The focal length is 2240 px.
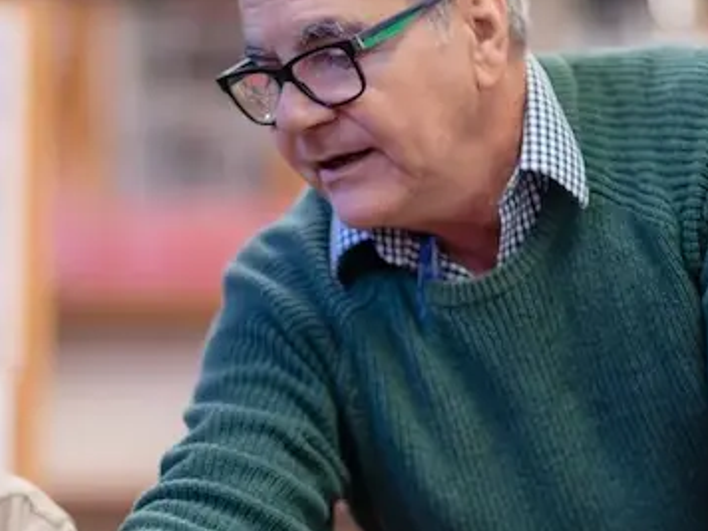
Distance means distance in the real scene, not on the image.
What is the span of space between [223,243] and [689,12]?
1.08 meters

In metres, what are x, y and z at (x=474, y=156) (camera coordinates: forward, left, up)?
(1.86, -0.10, 0.09)

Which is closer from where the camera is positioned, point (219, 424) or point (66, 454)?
point (219, 424)

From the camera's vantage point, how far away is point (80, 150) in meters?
6.52

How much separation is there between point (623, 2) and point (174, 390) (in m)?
3.06

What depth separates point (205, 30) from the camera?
6997 millimetres

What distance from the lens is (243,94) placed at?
1.93 meters

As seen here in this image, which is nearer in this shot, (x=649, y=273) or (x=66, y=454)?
(x=649, y=273)

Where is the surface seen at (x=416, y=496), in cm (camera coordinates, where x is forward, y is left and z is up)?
(189, -5, -20)

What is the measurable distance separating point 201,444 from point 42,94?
2.60 metres

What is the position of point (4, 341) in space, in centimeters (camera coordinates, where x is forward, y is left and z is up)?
(428, 67, -15)

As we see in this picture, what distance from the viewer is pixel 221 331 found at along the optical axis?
6.43ft

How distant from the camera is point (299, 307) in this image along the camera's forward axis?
1.94 meters

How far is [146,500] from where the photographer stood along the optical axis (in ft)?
6.09

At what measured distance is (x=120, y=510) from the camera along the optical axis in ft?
14.9

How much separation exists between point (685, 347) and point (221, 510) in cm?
40

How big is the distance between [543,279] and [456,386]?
0.38ft

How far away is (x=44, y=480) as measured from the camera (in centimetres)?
443

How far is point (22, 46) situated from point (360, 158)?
2664mm

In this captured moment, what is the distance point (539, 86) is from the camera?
194 cm
